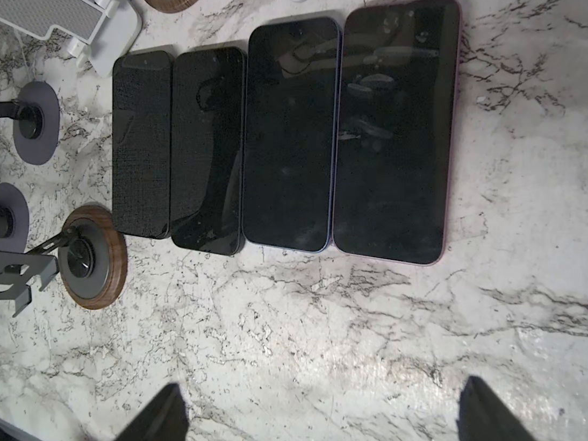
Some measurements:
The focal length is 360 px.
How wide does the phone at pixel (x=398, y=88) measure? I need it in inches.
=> 2.7 in
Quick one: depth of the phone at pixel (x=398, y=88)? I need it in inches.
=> 8.5 in.
